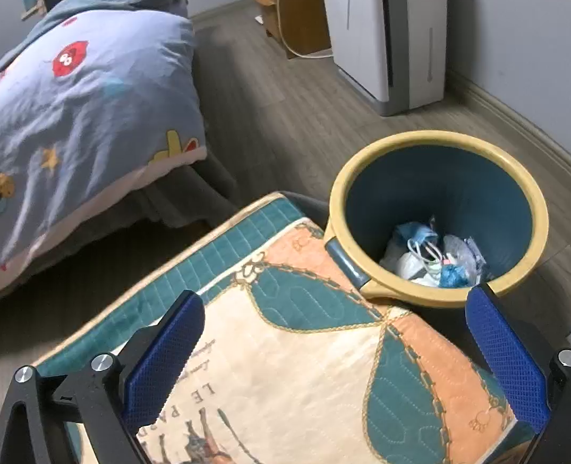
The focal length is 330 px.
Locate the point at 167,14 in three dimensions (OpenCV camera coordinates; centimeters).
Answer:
(-21.1, -34.5, 42.8)

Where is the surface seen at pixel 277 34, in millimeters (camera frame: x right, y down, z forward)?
(-68, -906, 1319)

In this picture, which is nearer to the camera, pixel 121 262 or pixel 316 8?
pixel 121 262

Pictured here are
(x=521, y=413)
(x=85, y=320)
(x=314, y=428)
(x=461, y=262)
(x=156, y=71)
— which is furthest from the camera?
(x=85, y=320)

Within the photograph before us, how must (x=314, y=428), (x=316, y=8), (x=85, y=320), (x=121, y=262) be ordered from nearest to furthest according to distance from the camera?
(x=314, y=428)
(x=85, y=320)
(x=121, y=262)
(x=316, y=8)

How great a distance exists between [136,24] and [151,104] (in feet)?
0.521

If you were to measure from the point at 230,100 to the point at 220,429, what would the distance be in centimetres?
114.0

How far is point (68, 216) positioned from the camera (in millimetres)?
486

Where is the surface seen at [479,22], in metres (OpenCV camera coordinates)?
(0.502, -0.558, 0.626)

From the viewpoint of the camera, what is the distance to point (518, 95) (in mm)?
628

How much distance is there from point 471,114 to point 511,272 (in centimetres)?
75.8

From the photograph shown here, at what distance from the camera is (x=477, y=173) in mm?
399

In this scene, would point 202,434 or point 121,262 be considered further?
point 121,262

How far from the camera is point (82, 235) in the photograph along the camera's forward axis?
0.585 m

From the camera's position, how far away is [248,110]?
1081 millimetres

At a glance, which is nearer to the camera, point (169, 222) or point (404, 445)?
point (404, 445)

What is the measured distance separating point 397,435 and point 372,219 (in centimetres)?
31.2

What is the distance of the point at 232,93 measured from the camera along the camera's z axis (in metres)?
1.203

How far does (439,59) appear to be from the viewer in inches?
30.57

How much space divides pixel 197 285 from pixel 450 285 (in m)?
0.332

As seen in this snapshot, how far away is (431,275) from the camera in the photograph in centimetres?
44.0

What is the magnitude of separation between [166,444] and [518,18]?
3.291 ft

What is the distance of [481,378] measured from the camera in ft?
0.777
